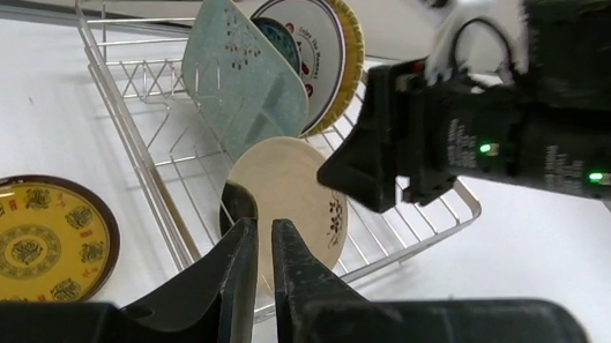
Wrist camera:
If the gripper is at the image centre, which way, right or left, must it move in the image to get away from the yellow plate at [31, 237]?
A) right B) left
A) right
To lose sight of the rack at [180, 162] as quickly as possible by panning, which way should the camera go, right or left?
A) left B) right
B) right
